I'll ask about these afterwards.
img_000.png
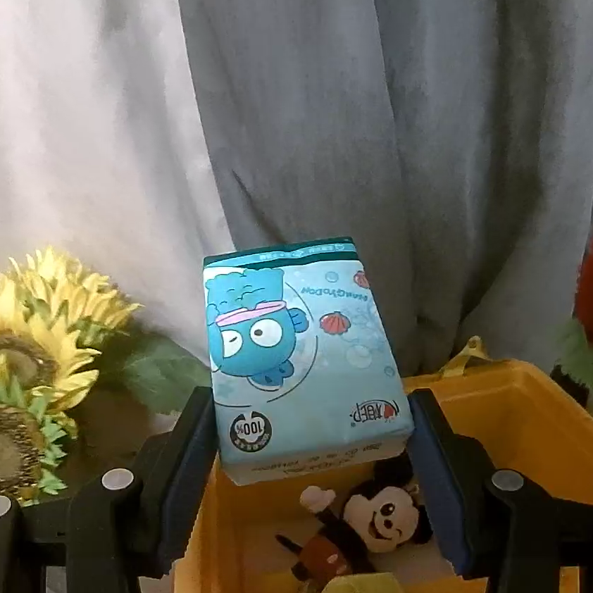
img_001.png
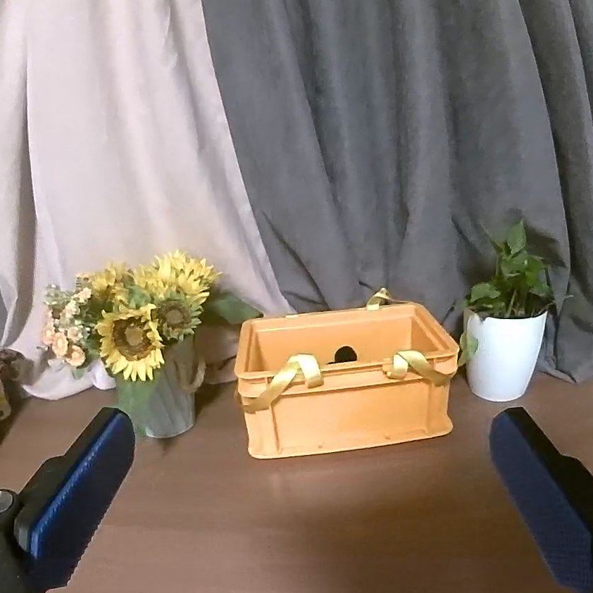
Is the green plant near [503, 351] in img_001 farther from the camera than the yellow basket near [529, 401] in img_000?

yep

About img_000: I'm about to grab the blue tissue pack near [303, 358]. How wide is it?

4.9 cm

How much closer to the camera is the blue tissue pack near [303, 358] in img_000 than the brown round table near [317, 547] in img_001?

30.3 cm

